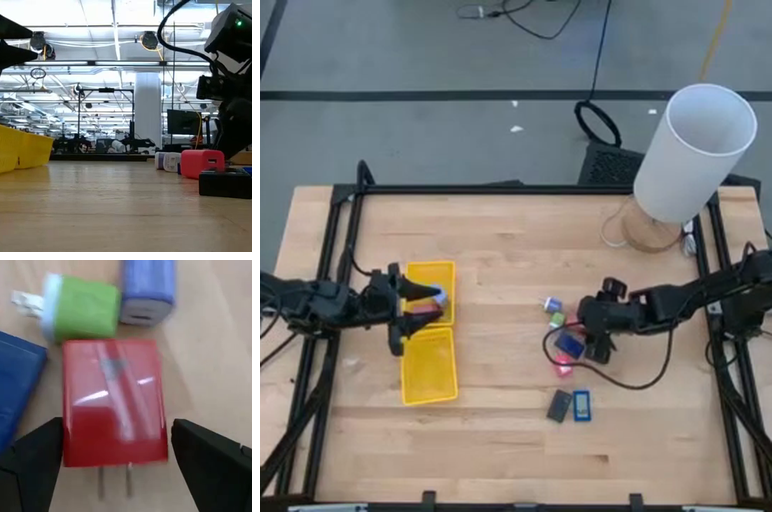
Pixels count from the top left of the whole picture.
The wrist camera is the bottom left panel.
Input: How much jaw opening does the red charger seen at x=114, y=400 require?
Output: about 4.2 centimetres
